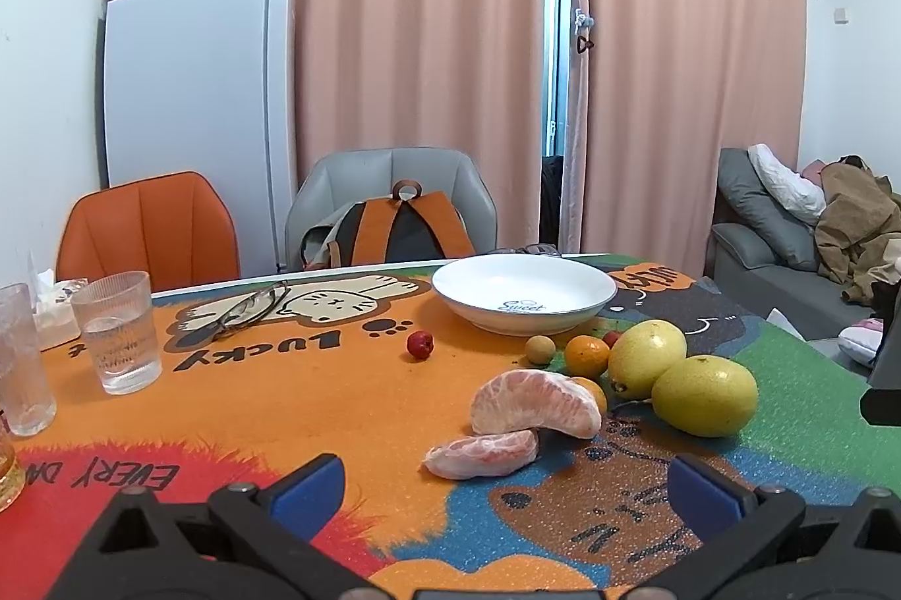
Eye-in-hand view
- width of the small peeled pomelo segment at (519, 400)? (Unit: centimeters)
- About 3.8 centimeters, judging by the image.
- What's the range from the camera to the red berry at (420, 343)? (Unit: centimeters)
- Estimated at 43.6 centimeters.
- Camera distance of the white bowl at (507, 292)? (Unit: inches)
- I'd say 22.9 inches.
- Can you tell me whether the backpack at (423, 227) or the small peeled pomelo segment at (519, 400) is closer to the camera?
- It's the small peeled pomelo segment.
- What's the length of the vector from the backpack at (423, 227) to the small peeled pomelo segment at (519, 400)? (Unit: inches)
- My estimate is 28.6 inches.
